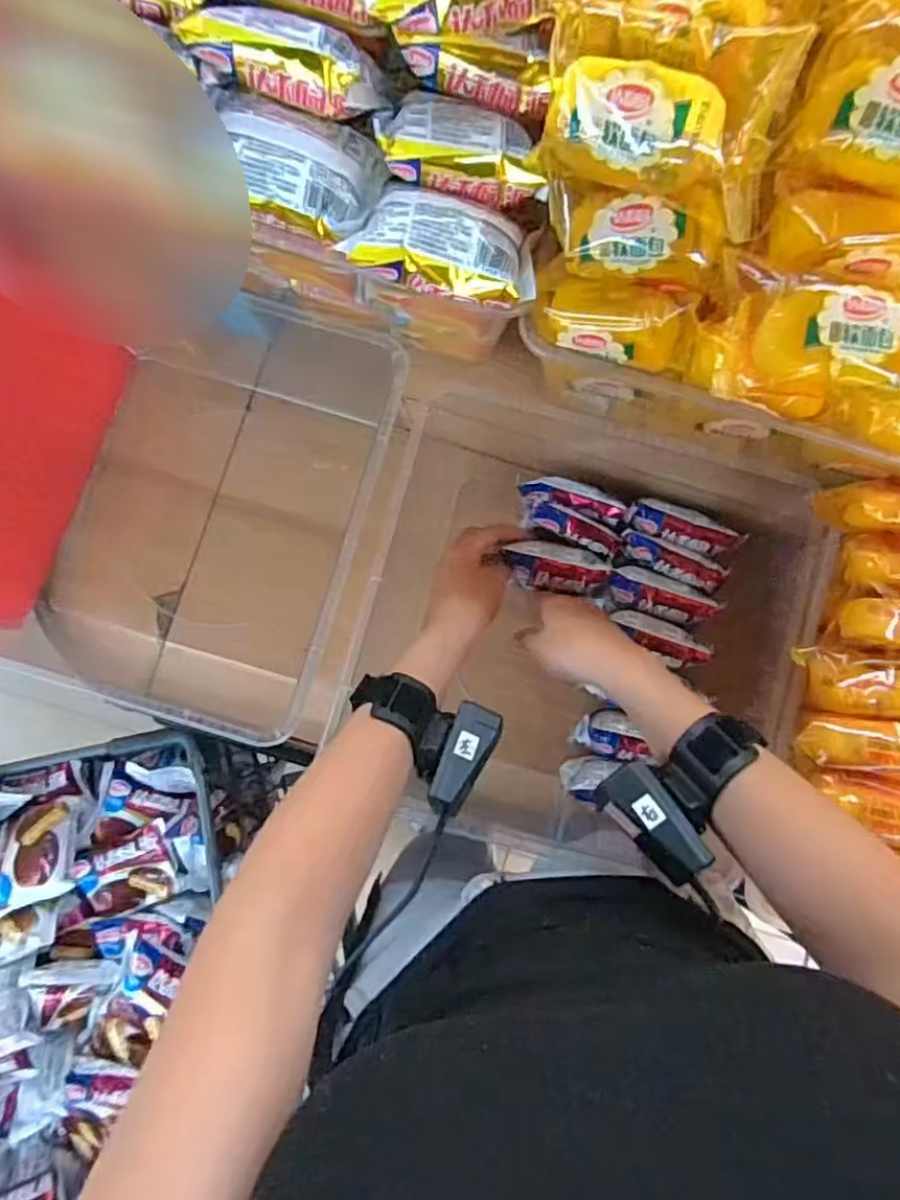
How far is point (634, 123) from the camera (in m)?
0.277
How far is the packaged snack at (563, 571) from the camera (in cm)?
54.8
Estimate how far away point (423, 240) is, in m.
0.329
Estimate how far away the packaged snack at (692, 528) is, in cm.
55.2
